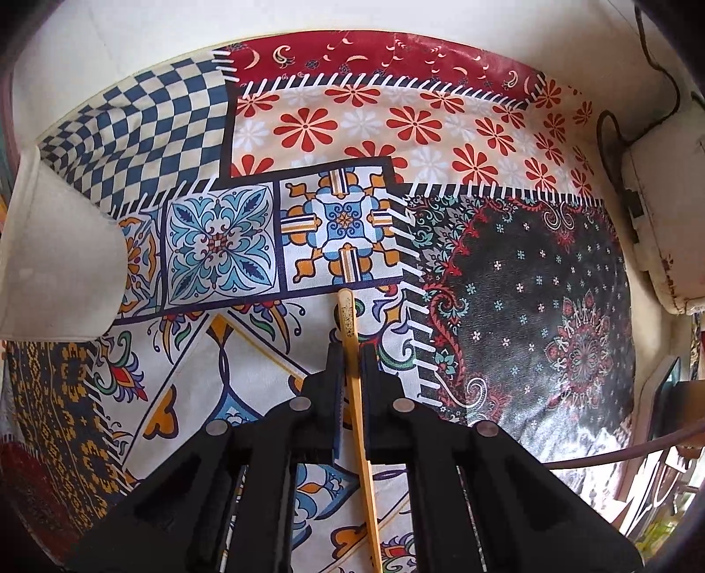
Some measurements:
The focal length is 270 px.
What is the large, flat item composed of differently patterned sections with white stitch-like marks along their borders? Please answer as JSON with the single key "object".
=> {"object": "patchwork mat"}
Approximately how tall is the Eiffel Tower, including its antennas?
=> About 330 metres
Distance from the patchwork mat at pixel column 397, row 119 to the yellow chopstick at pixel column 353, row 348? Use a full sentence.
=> The actual distance between the yellow chopstick at pixel column 353, row 348 and the patchwork mat at pixel column 397, row 119 is close to 15.1 centimetres.
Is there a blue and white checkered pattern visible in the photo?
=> Yes, a blue and white checkered pattern is visible.
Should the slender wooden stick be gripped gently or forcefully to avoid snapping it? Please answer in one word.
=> Gently
